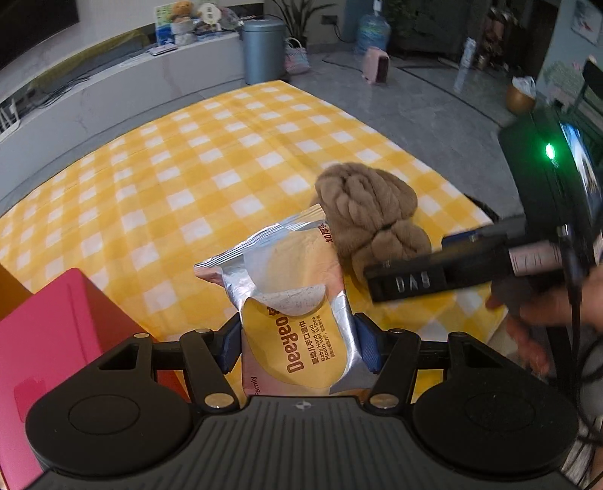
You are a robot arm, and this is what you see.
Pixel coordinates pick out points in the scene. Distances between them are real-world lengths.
Euclidean the point at (308, 245)–the point at (284, 154) - 25cm
3D distance between the point at (342, 313) and the point at (515, 325) - 12cm
point-to-point distance the point at (418, 94)–the point at (92, 142) - 202cm
the point at (342, 313) z-depth - 13cm
sensor-to-point at (418, 94) distance - 155cm
